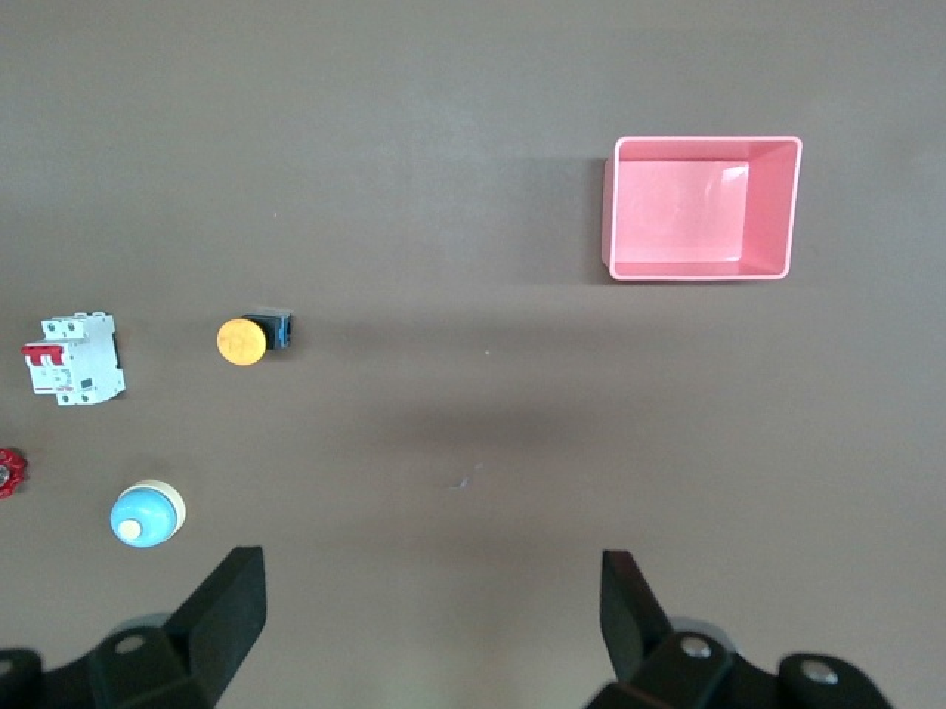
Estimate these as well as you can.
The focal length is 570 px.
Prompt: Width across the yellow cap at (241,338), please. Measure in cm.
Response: 3.8 cm

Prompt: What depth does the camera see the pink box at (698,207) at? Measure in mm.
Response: 510 mm

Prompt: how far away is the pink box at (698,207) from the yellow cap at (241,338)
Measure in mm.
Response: 409 mm

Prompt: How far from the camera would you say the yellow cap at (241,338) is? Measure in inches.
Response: 18.1 in

